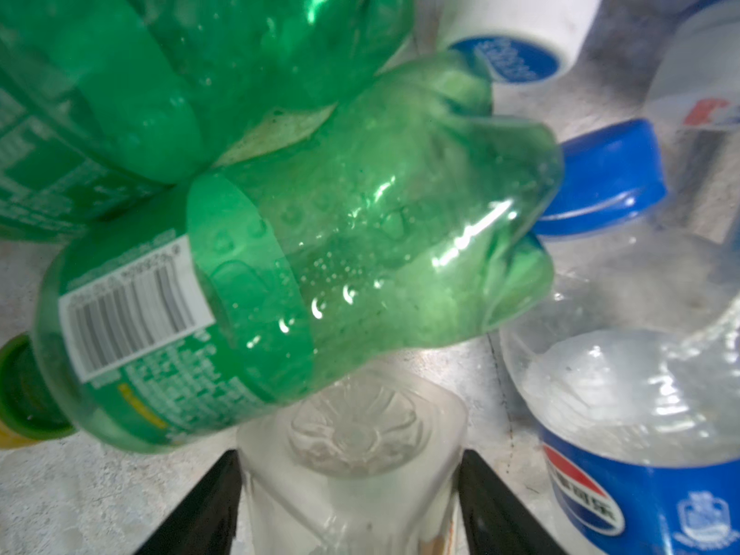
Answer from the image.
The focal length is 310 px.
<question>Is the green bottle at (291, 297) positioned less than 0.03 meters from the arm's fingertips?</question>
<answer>No.</answer>
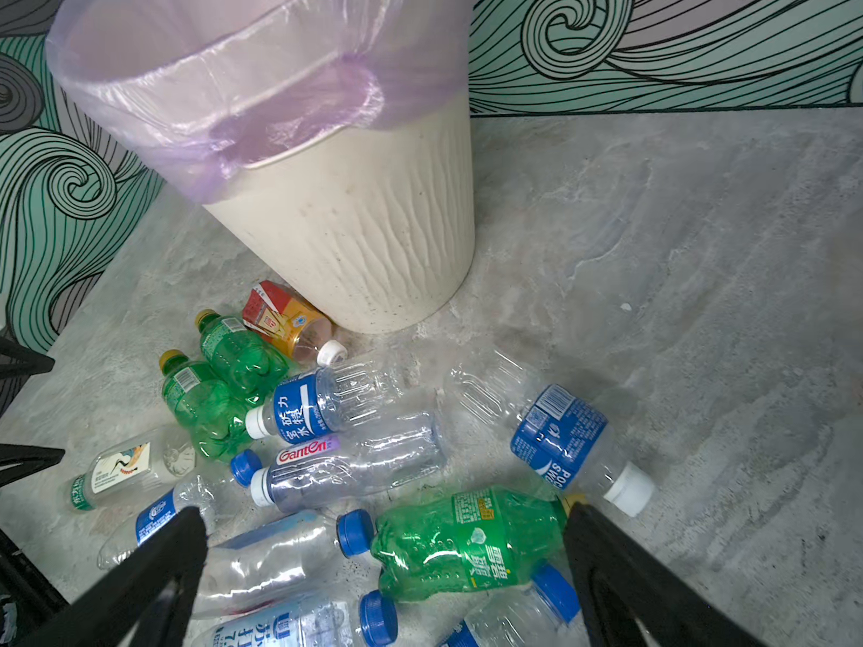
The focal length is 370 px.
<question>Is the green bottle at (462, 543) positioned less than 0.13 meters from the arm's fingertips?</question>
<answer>No.</answer>
